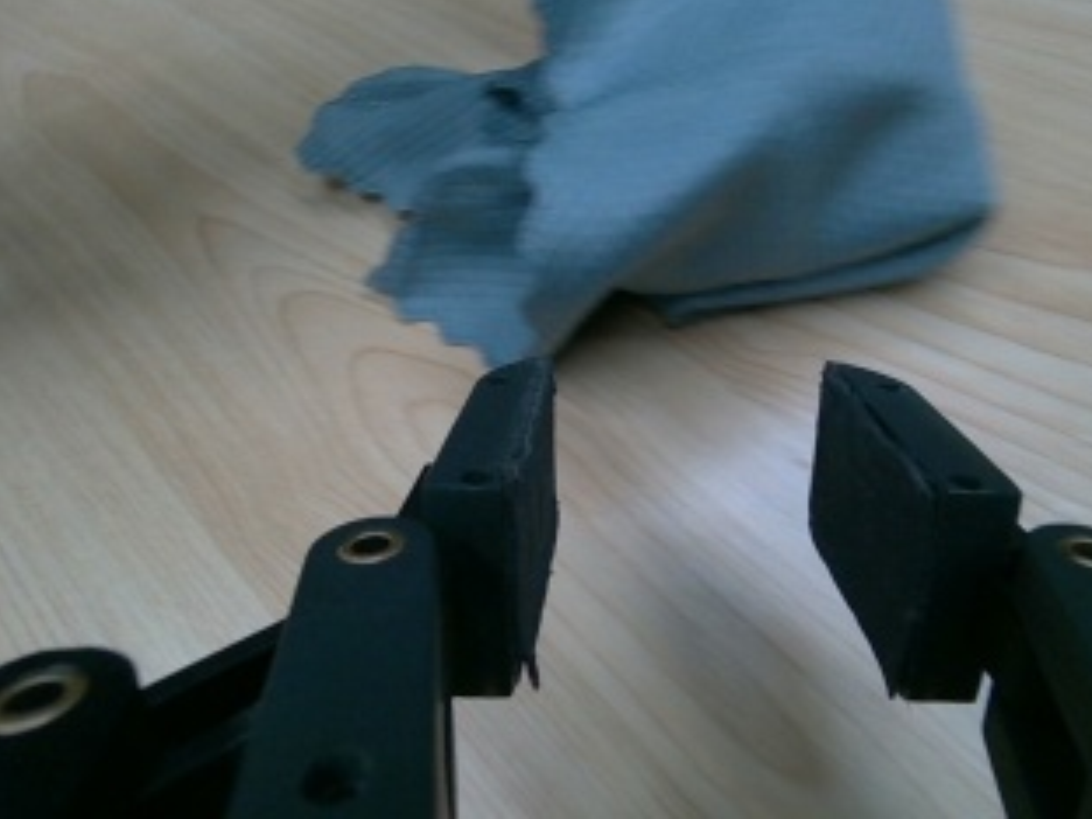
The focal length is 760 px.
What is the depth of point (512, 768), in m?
0.12
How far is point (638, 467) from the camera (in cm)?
14.7
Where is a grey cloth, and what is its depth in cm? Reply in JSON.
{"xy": [722, 162], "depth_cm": 13.7}
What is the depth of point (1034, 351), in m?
0.15
